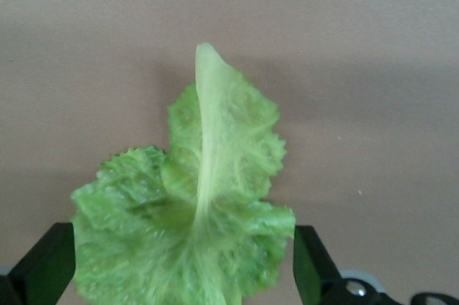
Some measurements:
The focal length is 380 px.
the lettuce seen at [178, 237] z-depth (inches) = 7
